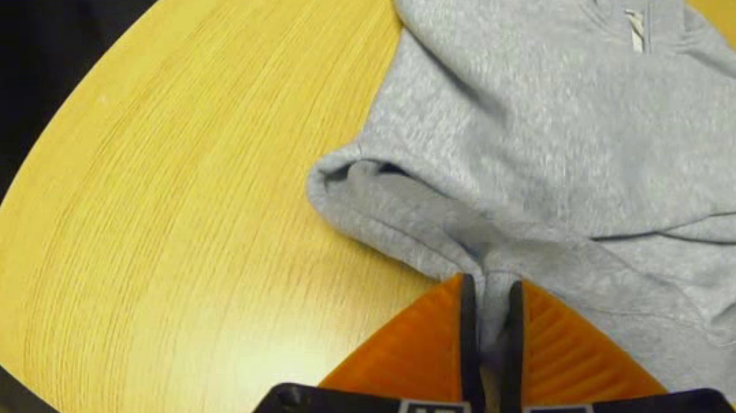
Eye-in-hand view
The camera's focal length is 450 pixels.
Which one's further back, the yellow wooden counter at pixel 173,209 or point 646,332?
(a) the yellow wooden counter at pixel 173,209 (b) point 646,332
a
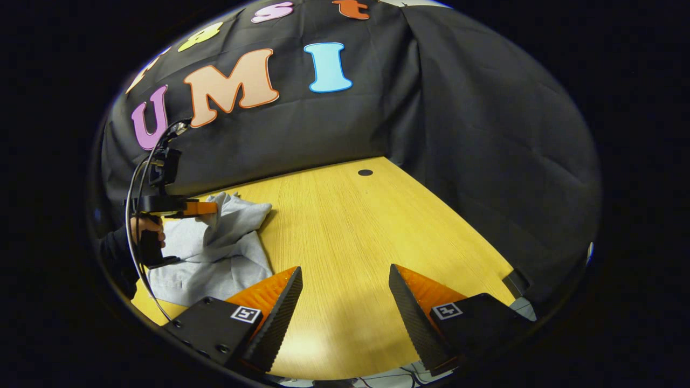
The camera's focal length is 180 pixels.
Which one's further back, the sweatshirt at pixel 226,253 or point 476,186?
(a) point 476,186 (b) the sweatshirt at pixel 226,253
a
